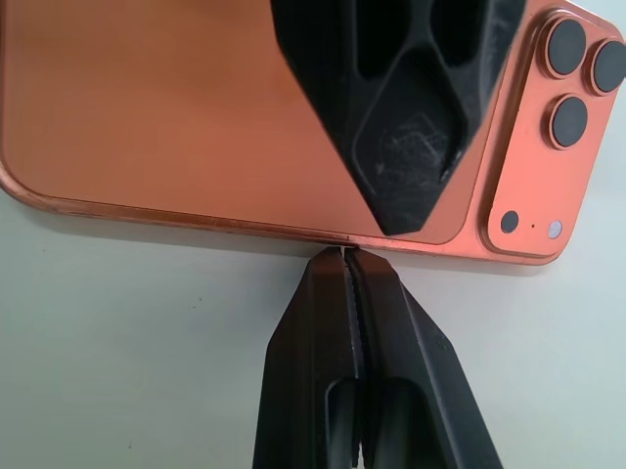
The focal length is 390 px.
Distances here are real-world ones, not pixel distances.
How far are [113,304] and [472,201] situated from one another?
0.101 meters

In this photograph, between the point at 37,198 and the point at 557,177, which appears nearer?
the point at 37,198

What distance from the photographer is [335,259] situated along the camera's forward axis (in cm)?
8.0

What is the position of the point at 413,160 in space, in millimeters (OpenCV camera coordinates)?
(16, -11, 58)

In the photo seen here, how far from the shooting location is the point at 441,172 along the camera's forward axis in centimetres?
6.1

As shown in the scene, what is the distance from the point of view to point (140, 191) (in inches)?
3.17

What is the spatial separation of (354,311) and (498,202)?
0.240 ft

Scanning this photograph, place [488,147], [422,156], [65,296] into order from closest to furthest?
[422,156]
[65,296]
[488,147]

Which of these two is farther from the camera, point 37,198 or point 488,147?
point 488,147

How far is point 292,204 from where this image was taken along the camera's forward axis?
8.8cm

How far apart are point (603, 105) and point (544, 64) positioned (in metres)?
0.026

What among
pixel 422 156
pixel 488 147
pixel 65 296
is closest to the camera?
pixel 422 156

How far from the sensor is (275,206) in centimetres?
8.7

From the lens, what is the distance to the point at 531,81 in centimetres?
11.5

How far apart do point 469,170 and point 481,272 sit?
0.035m

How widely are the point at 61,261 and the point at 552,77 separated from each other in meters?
0.141

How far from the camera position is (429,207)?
0.065m

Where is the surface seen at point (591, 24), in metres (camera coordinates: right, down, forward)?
(0.086, -0.063, 0.116)

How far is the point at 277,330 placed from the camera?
2.66 inches

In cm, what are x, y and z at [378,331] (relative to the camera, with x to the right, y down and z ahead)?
(1.1, 1.6, 6.2)

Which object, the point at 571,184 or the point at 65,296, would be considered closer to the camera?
the point at 65,296

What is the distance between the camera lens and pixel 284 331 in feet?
0.217

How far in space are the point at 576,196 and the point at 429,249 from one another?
0.186 feet
